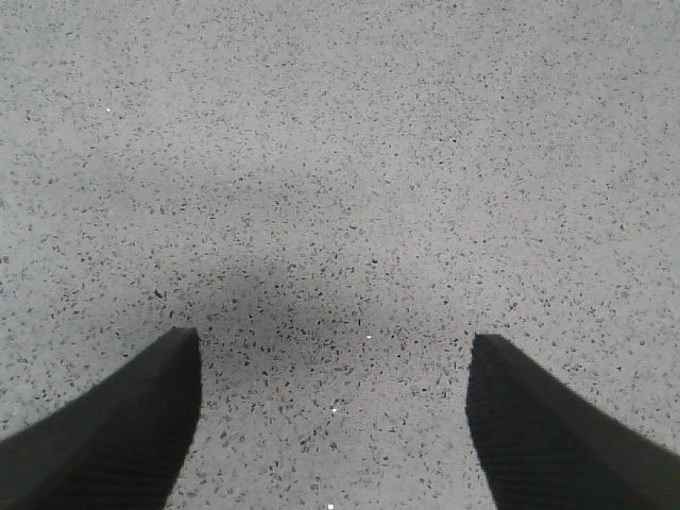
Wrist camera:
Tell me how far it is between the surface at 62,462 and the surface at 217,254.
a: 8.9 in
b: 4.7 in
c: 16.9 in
a
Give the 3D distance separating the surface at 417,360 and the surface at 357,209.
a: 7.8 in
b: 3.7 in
b
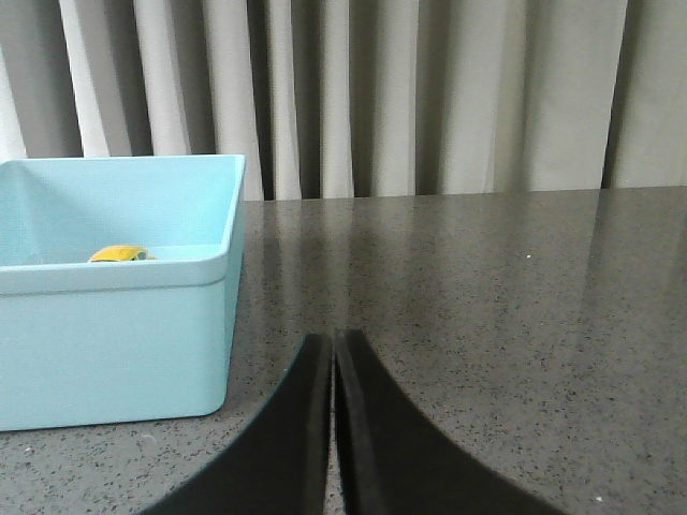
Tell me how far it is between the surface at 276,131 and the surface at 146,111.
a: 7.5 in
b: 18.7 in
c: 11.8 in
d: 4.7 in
a
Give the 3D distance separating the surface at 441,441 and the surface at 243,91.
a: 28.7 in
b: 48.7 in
a
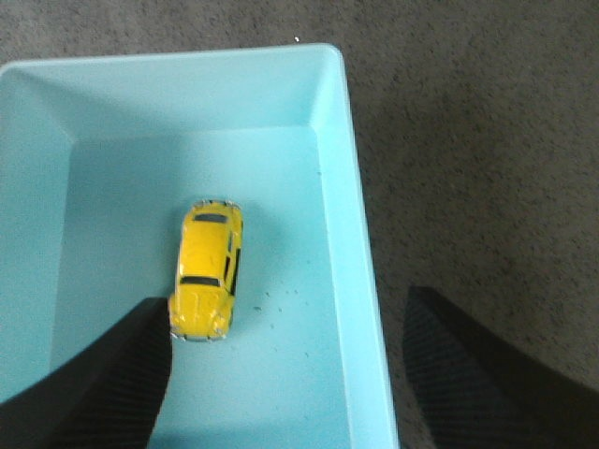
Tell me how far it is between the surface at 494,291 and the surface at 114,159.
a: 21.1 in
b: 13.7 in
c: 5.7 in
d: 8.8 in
b
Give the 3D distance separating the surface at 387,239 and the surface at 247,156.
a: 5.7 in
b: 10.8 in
a
